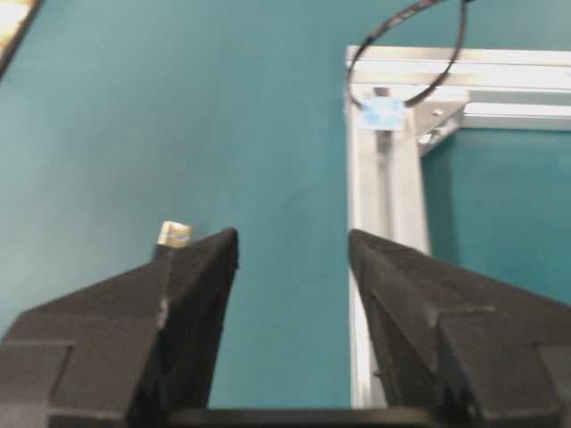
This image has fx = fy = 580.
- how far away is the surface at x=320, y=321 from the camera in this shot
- 0.247 metres
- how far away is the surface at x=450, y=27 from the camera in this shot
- 0.346 metres
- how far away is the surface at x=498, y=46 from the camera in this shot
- 0.336 metres
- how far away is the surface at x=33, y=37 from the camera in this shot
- 0.350 metres
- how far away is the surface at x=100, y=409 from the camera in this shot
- 0.078 metres
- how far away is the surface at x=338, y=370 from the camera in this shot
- 0.235 metres
